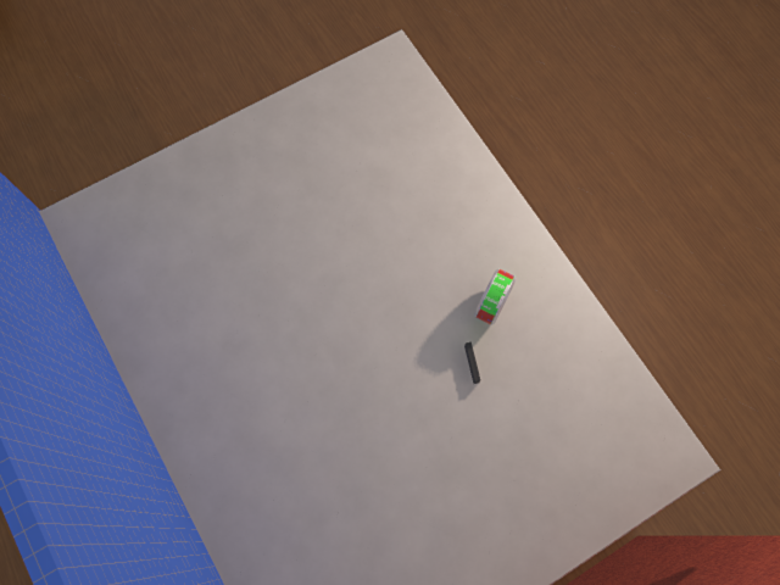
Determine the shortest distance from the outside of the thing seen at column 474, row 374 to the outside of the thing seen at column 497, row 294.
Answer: Around 0.036 m.
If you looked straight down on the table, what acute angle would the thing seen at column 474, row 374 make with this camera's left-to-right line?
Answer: Around 78°.
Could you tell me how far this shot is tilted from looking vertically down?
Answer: Around 18°.
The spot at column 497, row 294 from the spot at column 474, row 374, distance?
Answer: Around 0.130 m.
